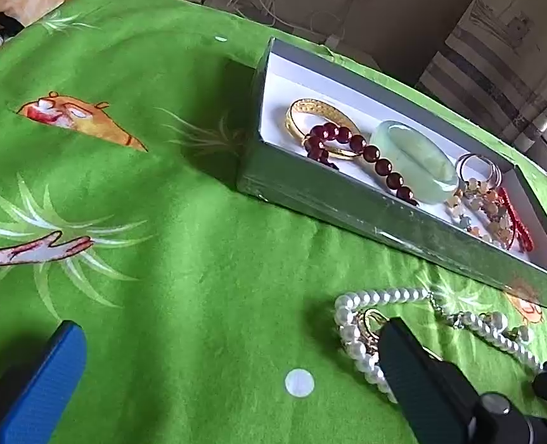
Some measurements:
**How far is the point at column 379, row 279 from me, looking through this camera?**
The depth is 7.8in.

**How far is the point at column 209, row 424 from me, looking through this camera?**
The depth is 4.6in.

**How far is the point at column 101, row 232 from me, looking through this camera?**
The depth is 5.7in.

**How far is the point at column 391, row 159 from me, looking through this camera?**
The depth is 10.3in.

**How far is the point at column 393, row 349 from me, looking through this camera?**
The depth is 4.1in.

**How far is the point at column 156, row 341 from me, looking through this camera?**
The depth is 5.0in.

